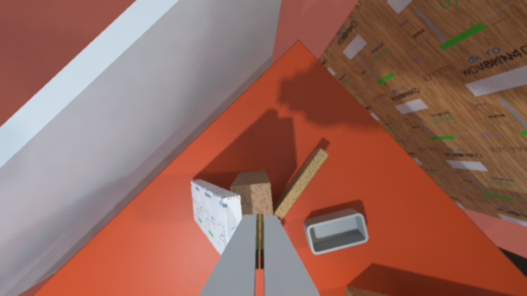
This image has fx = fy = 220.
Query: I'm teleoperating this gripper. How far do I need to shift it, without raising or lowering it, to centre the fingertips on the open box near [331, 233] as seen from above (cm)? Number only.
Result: 11.5
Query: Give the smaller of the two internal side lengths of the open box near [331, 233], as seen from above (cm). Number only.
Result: 3.1
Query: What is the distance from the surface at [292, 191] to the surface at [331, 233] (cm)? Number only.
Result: 8.6
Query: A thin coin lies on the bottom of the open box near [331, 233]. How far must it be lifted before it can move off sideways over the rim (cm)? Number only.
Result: 2.1
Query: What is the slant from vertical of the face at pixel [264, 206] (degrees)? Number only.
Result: 90
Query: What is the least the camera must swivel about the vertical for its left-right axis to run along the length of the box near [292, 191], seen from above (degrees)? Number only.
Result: 54
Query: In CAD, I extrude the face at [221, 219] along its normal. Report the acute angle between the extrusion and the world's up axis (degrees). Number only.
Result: 64
